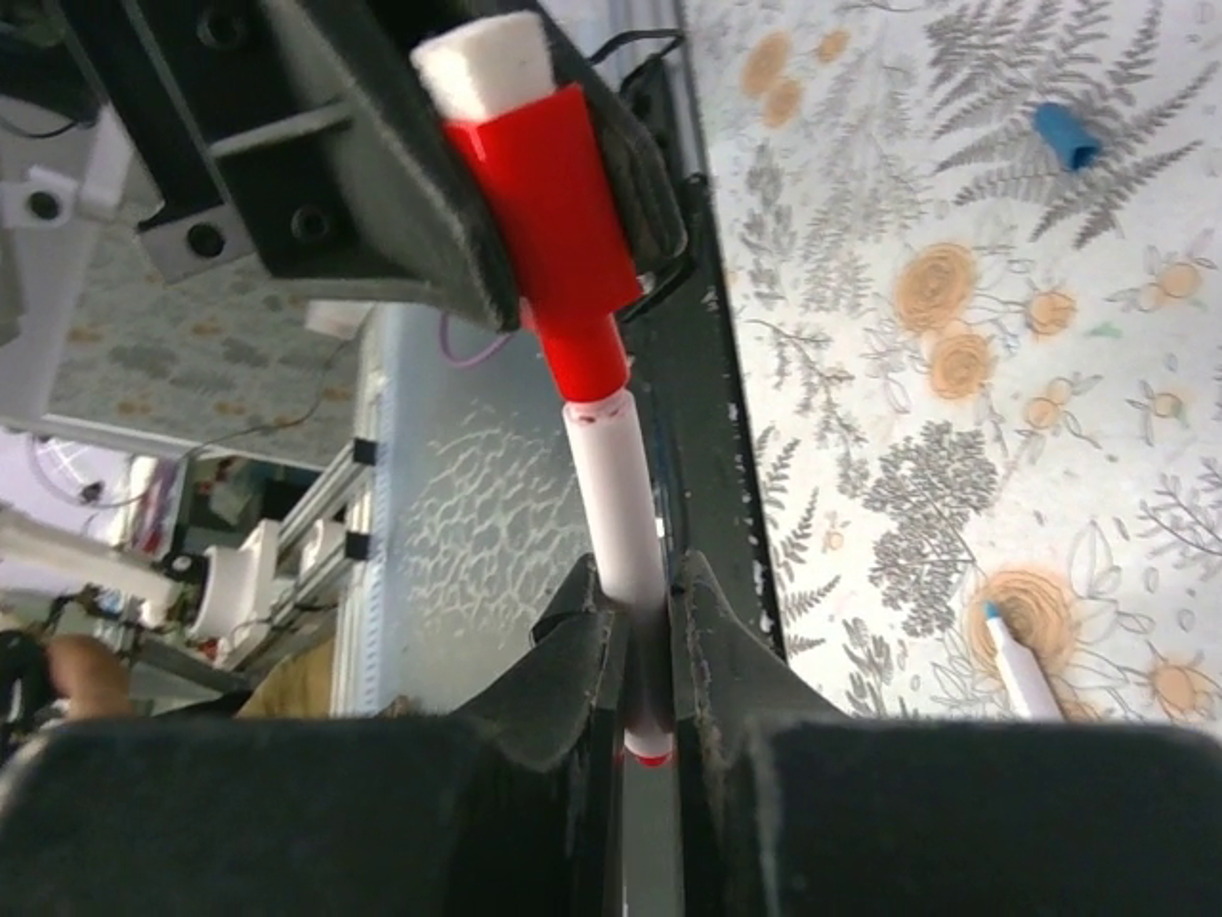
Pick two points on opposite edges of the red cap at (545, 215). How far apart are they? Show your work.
True span ≈ 3.1 cm
Opposite edges: (513, 109), (601, 400)
Apparent span = √((601 − 513)² + (400 − 109)²) = 304 px
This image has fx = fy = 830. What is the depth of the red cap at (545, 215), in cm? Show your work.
Distance from the camera = focal length × true span / apparent span = 830 × 3.1 / 304 = 8.5 cm
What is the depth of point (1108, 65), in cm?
31.1
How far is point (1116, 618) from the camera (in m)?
0.265
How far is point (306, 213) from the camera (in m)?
0.133
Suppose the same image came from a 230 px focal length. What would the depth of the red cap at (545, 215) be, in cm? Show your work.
Distance from the camera = focal length × true span / apparent span = 230 × 3.1 / 304 = 2.3 cm
